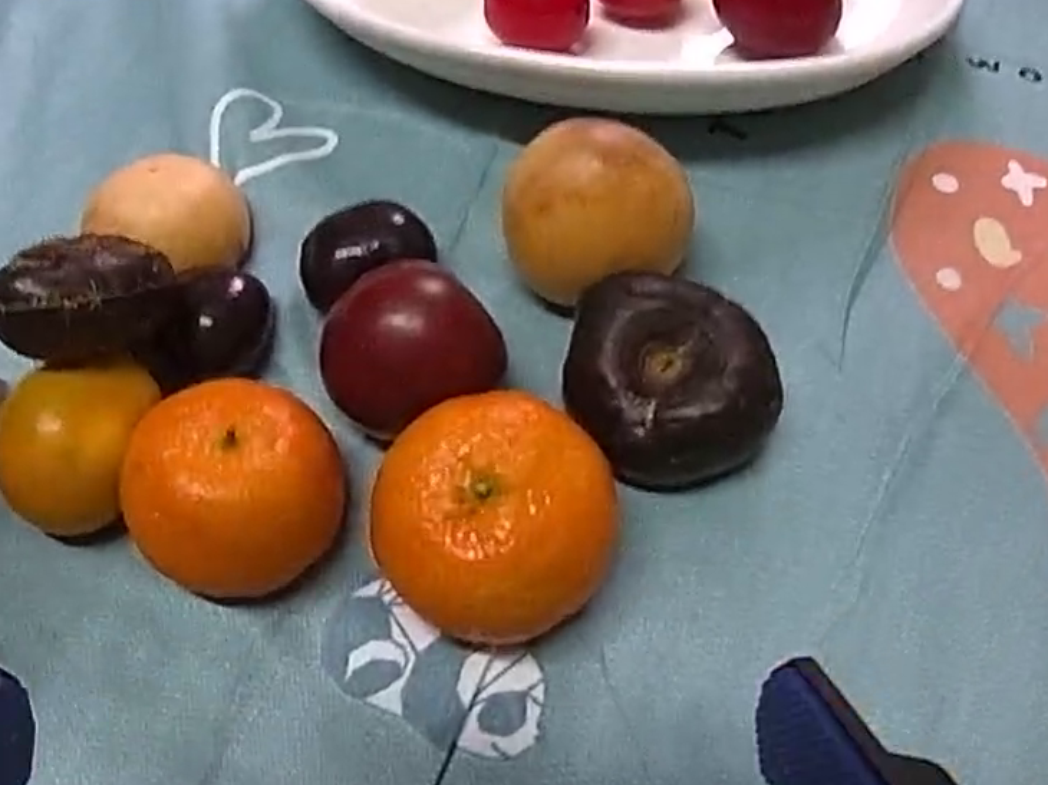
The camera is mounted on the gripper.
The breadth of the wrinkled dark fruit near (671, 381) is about 4.6 cm.
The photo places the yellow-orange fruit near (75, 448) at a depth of 17.5 cm.
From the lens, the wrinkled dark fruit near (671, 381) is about 17.2 cm away.
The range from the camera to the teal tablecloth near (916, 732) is 14.3 cm.
